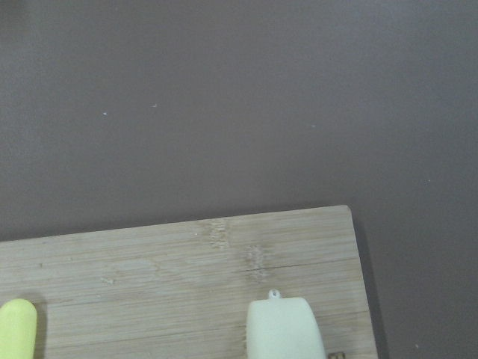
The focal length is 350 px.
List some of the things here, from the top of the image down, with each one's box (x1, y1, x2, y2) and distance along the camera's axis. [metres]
wooden cutting board: [0, 206, 377, 359], 0.206 m
pale green plastic object: [246, 289, 326, 359], 0.174 m
yellow-green plastic handle: [0, 298, 37, 359], 0.194 m

